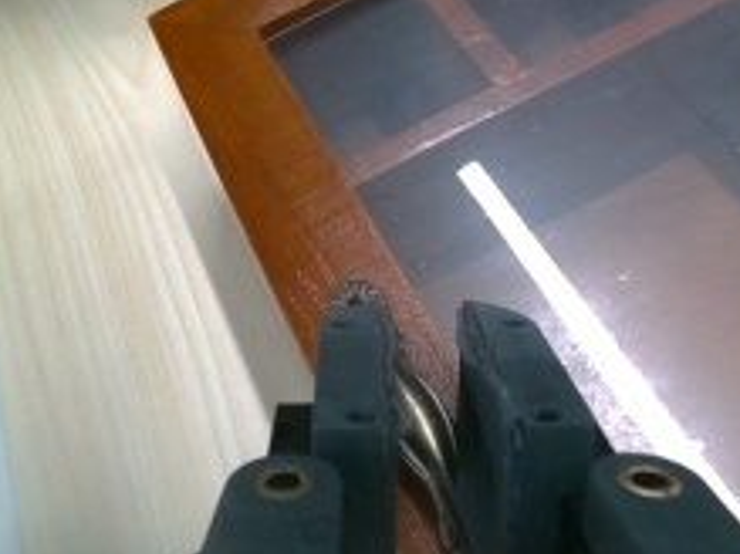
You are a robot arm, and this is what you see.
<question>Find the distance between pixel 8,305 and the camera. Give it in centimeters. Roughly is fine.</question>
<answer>Approx. 23 cm</answer>
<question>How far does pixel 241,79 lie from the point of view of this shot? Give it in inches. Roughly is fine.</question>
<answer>Approx. 7 in</answer>
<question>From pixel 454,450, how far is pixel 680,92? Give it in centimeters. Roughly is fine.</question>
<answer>Approx. 13 cm</answer>
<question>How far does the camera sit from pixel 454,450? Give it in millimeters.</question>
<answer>Approx. 100 mm</answer>
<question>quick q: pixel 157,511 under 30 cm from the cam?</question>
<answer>Yep</answer>
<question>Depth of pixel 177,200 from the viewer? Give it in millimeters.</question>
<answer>Approx. 234 mm</answer>
